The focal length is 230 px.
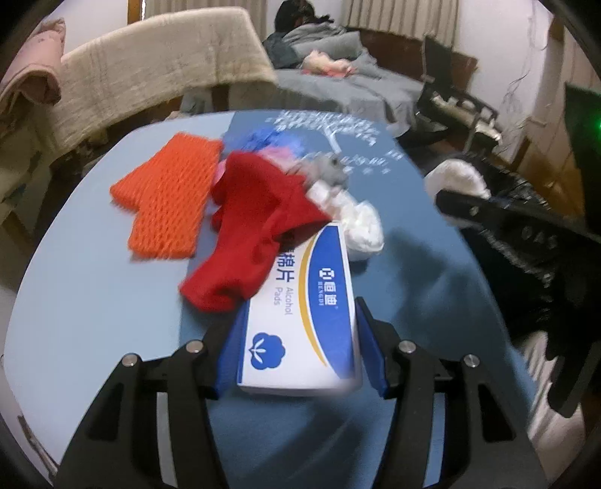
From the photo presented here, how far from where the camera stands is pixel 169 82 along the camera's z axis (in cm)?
42.7

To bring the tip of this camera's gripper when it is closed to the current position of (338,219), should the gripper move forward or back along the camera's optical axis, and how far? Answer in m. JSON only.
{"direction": "forward", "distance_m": 0.044}

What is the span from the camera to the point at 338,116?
0.42 meters

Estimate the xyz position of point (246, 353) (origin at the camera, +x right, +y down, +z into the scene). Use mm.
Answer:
(-25, 47, 94)

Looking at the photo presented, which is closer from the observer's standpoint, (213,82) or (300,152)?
(300,152)

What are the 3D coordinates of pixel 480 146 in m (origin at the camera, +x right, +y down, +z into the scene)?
(0.988, -0.556, 0.900)

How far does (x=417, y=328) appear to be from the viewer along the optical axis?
0.499 feet

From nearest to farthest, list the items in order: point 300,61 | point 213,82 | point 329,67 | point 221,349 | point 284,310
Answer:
point 221,349, point 284,310, point 213,82, point 329,67, point 300,61

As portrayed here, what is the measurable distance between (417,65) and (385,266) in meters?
2.85

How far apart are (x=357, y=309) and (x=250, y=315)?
5.3 centimetres

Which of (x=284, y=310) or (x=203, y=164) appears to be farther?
(x=203, y=164)

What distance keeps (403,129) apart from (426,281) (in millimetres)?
1353

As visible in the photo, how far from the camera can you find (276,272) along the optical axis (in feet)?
0.41

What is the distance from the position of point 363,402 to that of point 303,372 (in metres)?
0.06

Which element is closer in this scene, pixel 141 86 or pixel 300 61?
pixel 141 86

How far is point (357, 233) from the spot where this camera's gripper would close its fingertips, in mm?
71

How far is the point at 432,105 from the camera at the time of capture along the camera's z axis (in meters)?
1.06

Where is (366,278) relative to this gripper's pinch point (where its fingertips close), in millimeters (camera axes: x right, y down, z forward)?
(52, -10, 48)

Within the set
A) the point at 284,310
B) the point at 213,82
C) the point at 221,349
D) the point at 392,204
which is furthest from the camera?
the point at 213,82

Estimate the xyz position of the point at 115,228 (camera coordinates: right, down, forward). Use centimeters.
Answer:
(-20.5, -2.1, 19.3)

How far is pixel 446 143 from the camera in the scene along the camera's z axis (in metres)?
1.85

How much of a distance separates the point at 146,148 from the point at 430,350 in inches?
18.80

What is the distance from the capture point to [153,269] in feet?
0.54

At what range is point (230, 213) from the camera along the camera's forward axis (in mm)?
148

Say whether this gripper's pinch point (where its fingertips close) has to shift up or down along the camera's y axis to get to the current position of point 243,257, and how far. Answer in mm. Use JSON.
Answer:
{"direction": "up", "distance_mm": 29}

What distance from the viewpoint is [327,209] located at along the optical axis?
0.582ft

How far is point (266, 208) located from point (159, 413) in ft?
0.50
